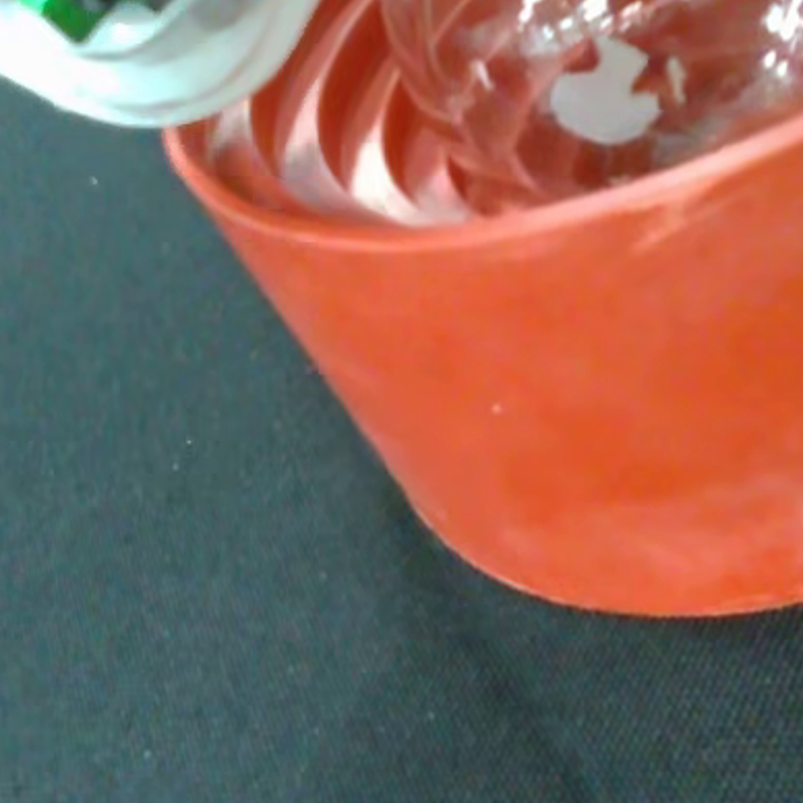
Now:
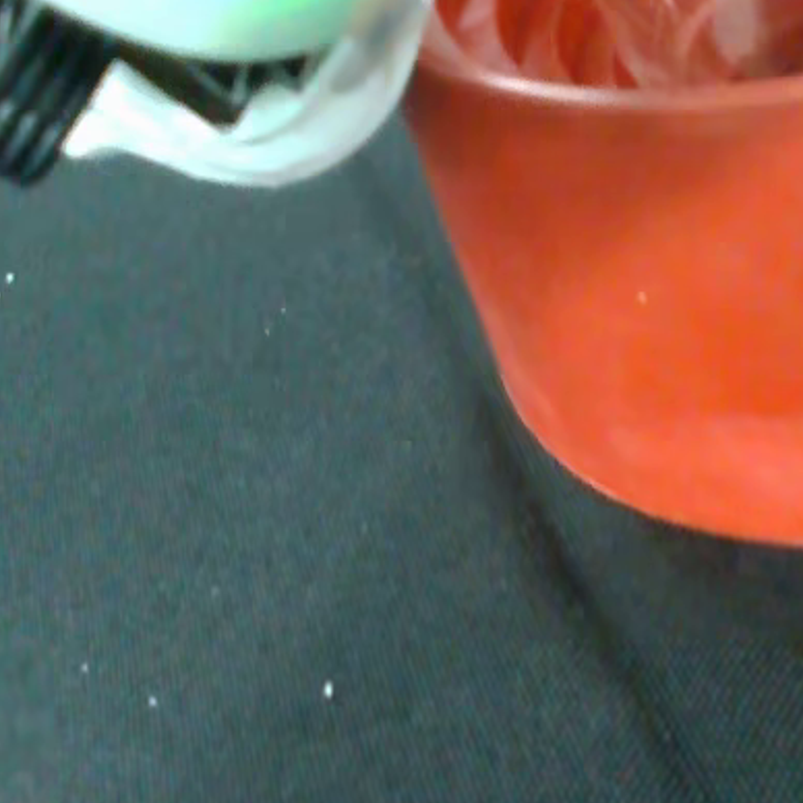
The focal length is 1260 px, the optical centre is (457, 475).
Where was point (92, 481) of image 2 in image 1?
[22, 652]
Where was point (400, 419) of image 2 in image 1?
[315, 539]
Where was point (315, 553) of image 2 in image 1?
[245, 697]
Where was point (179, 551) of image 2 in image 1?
[112, 715]
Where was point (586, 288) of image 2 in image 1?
[442, 407]
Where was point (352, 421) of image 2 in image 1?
[269, 548]
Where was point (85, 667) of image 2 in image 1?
out of view
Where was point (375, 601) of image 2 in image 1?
[308, 740]
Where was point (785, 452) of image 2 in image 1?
[674, 535]
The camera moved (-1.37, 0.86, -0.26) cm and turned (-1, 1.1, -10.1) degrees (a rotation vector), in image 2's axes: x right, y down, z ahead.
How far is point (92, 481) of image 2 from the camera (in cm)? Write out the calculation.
Match in image 1: (22, 652)
Lens distortion: small
Without the rotation = (22, 652) rotated by (1, -1.1, 10.1) degrees = (-27, 549)
Disparity in x = -27 - 92 = -119 px
Pixels from centre = -27 - 457 = -484 px
Depth = (focal length * move right - pixels from centre * move ahead) / disparity = (1260 * (-1.37) - (-484) * (-0.26)) / (-119) = (-1726.2 - 125.84) / (-119) = -1852.04 / (-119) = 15.6 cm
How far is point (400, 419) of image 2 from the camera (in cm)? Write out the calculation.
Match in image 1: (315, 539)
Lens distortion: small
Without the rotation = (315, 539) rotated by (1, -1.1, 10.1) degrees = (284, 489)
Disparity in x = 284 - 400 = -116 px
Pixels from centre = 284 - 457 = -173 px
Depth = (focal length * move right - pixels from centre * move ahead) / disparity = (1260 * (-1.37) - (-173) * (-0.26)) / (-116) = (-1726.2 - 44.98) / (-116) = -1771.18 / (-116) = 15.3 cm
